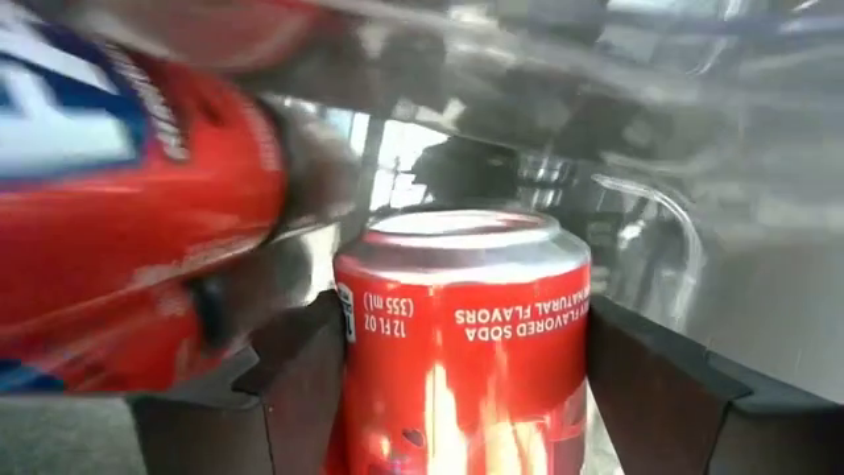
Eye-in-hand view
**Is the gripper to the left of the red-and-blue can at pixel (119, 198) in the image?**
no

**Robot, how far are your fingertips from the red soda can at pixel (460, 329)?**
3.4 centimetres

